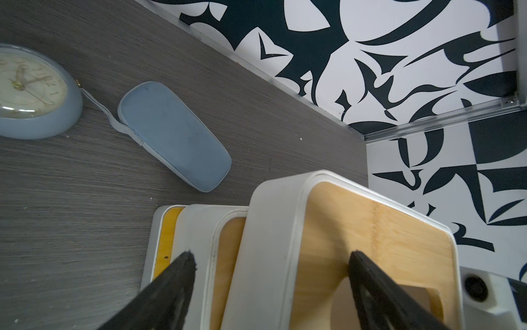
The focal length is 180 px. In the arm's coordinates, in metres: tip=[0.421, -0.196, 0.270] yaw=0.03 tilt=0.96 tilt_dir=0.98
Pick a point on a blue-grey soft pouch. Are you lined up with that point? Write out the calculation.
Blue-grey soft pouch: pixel (169, 131)
Going straight down, the gripper lands at: (268, 263)
Offset right in the image ~ -0.021 m
Offset up in the image ~ 0.131 m
Image right, in the arm's axes = (cos(yaw), sin(yaw)) = (cos(0.03), sin(0.03)) = (1.000, 0.030)
Image up, in the arm's axes = (-sin(yaw), cos(yaw)) = (-0.030, 1.000)
Move = offset right * image right + offset up * image up = -0.021 * (1.000, 0.030) + 0.131 * (-0.030, 1.000) = (-0.025, 0.130) m
Target = tip + move = (0.421, -0.196) + (-0.025, 0.130) = (0.396, -0.066) m
Length of the move = sqrt((-0.025)**2 + 0.130**2) = 0.132 m
Lined up (within 0.02 m)? 0.132 >= 0.02, so no
